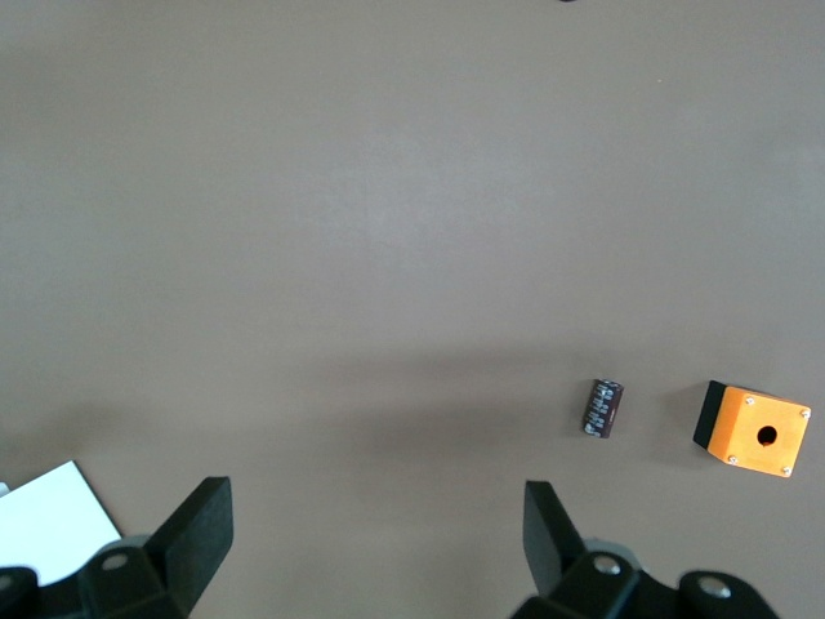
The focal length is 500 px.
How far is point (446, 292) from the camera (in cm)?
56.9
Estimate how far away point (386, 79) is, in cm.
54.8
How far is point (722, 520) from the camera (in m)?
0.59
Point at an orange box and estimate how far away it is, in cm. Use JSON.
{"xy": [749, 428], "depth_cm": 51.8}
